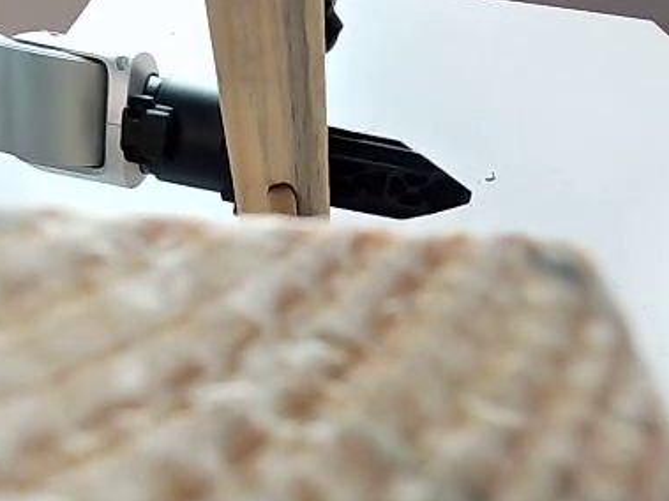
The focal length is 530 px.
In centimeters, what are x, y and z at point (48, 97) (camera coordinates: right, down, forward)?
(-12.0, -6.3, 23.0)

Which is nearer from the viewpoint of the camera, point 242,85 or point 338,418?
point 338,418

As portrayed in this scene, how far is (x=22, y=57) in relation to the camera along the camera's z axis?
0.737 feet

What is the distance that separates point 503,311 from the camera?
72 mm

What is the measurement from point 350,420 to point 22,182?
385 mm

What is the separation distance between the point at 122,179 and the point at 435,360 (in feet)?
0.704

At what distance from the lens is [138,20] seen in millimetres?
579

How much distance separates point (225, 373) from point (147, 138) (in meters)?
0.194

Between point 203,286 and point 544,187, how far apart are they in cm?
44.0

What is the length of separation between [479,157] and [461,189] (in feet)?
0.895

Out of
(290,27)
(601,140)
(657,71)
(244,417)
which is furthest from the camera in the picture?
(657,71)

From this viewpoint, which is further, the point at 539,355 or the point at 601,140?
the point at 601,140

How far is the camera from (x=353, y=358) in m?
0.067

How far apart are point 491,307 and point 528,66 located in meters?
0.638

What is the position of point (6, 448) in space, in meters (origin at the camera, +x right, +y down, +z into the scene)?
(-0.037, 0.022, 0.057)

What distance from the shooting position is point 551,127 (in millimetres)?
541

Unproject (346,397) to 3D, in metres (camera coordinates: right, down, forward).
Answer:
(0.002, 0.018, 0.065)

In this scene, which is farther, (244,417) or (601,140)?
(601,140)

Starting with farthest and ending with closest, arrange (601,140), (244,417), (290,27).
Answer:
1. (601,140)
2. (290,27)
3. (244,417)

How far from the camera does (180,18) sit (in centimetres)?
59.7

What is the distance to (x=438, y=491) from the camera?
2.38 inches

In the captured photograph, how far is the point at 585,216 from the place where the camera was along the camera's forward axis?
0.440 meters

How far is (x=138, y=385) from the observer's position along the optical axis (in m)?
0.061
